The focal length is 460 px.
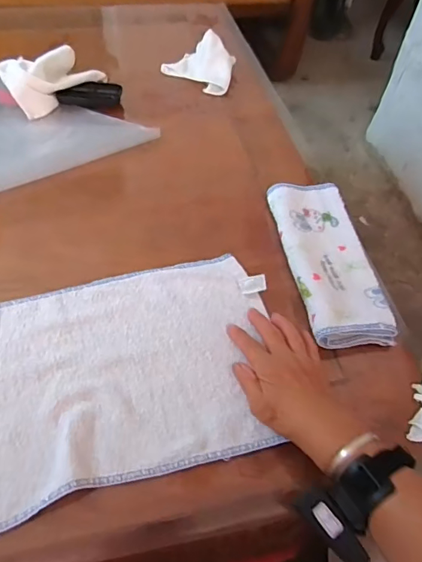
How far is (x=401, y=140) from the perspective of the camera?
1.376m

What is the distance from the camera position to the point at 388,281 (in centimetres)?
128.5

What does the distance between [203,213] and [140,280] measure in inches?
5.75

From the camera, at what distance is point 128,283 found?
577 mm

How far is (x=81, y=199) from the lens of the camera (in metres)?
0.660

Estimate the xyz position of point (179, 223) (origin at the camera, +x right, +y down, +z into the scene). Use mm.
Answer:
(-44, -82, 648)

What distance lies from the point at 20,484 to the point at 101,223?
0.338 metres

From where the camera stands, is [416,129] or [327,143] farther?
[327,143]

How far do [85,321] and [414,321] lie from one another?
99.0 cm

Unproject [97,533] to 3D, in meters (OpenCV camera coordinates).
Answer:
(-0.106, 0.235, 0.444)

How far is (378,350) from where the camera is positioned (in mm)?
566

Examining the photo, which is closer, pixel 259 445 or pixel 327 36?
pixel 259 445

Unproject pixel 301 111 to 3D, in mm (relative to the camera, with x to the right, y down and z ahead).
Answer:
(323, -607, 1627)

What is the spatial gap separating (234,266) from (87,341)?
20.9cm

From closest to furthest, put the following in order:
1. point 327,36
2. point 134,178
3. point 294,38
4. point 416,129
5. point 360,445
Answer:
point 360,445 → point 134,178 → point 416,129 → point 294,38 → point 327,36

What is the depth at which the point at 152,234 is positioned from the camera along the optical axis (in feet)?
2.094

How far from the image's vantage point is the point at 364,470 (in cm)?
40.8

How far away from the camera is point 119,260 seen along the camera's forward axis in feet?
2.033

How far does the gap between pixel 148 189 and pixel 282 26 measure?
1562 millimetres

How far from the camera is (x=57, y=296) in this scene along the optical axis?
1.830 ft

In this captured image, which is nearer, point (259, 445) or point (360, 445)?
point (360, 445)

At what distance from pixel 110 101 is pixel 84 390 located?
529 millimetres

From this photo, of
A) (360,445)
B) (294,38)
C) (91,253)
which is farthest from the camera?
(294,38)
